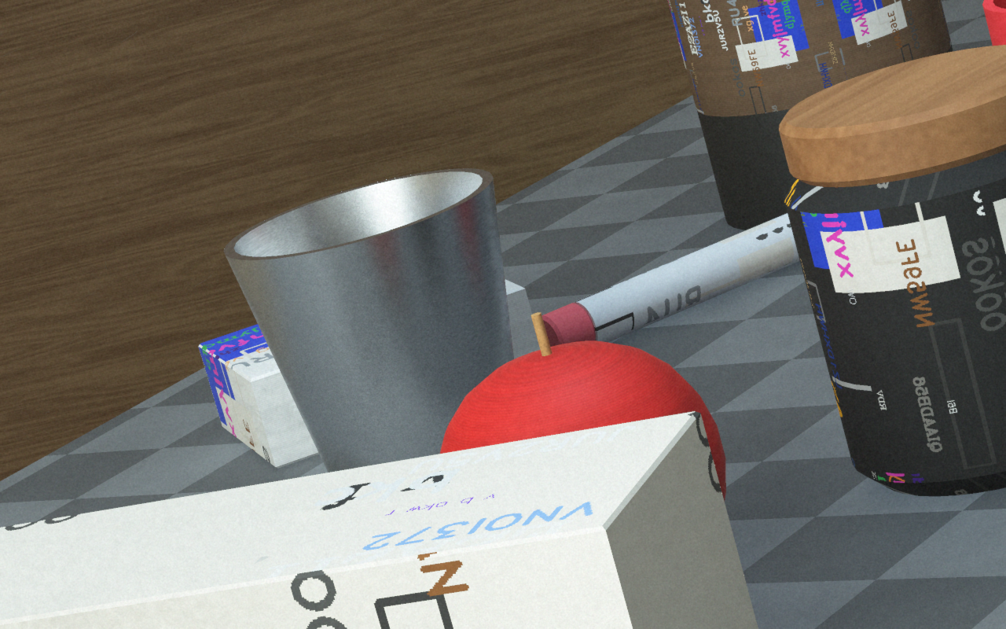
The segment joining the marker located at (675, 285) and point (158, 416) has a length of 182 millimeters.
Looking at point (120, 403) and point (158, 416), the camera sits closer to point (158, 416).
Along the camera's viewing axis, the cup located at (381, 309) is 1014 millimeters out.
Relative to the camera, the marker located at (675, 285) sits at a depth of 1152 millimeters.
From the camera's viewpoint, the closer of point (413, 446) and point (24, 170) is point (413, 446).
